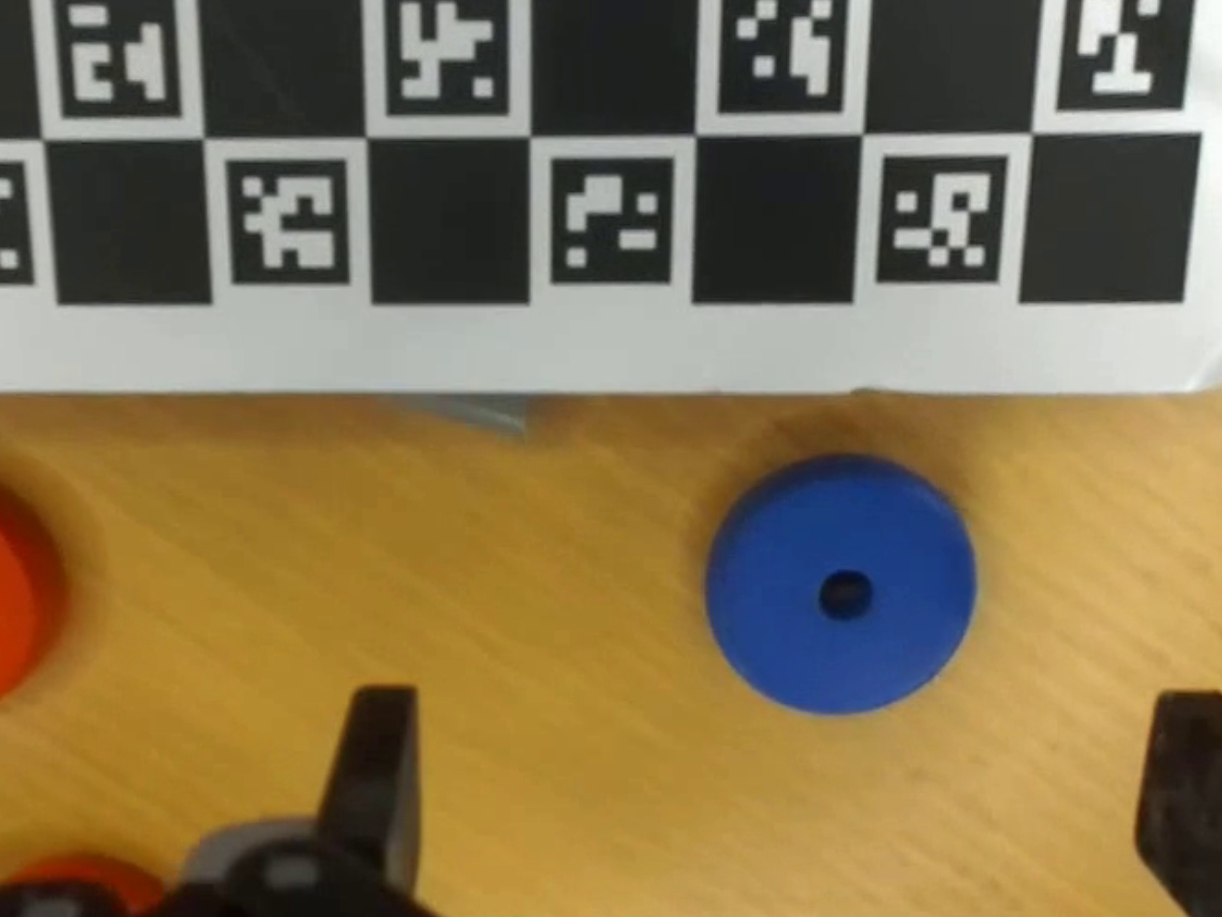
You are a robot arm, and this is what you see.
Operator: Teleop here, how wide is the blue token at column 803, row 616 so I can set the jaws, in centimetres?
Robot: 3.8 cm
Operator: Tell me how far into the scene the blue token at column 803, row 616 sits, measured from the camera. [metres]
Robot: 0.193 m
